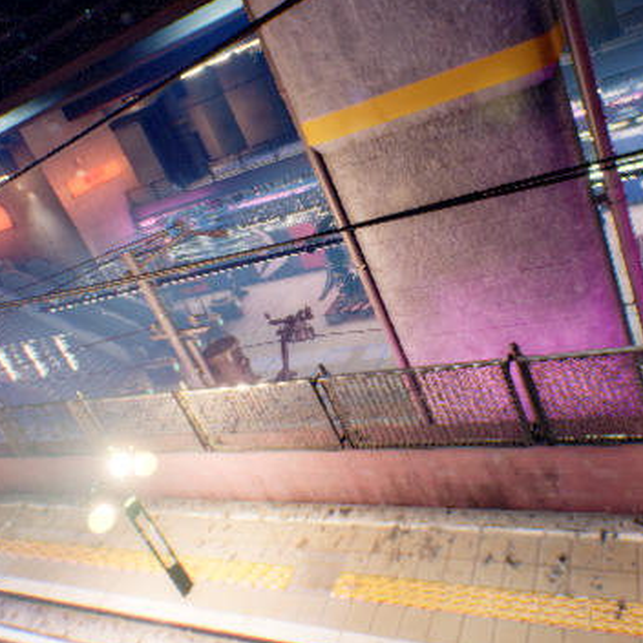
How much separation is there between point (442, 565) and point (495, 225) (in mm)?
4135

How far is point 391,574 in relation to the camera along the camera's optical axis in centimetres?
747

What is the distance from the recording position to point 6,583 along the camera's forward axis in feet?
35.0

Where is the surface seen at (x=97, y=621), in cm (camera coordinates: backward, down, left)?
(-924, 432, 325)

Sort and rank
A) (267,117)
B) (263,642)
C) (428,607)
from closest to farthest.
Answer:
1. (428,607)
2. (263,642)
3. (267,117)

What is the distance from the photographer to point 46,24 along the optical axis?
43.5 ft

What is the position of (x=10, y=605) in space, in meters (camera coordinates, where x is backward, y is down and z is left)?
(-10.46, 4.60, 5.12)

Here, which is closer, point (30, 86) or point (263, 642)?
point (263, 642)

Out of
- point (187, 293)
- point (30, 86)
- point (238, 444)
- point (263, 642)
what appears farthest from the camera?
point (187, 293)

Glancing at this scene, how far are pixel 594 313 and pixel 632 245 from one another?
1.07 meters

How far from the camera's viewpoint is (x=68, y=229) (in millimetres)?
37093

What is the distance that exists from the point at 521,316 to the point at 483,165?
2169 millimetres

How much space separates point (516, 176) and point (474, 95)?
3.55 feet

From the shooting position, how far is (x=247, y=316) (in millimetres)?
34278

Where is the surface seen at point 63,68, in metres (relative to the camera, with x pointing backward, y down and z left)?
(-13.85, -6.22, 6.29)

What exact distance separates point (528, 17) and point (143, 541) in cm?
944

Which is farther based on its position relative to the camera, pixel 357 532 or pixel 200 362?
pixel 200 362

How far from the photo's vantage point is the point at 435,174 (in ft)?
23.4

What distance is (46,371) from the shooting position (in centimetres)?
3024

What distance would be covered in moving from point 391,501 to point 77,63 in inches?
495

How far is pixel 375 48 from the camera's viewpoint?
6480 millimetres

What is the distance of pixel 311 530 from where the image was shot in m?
8.66

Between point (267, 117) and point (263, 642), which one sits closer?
point (263, 642)
